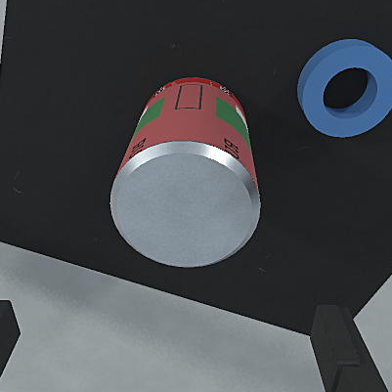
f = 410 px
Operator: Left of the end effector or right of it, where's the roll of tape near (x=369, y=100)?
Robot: right
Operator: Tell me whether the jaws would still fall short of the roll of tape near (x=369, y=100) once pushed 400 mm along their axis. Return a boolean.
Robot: false
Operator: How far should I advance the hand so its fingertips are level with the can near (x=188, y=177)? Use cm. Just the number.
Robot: 8
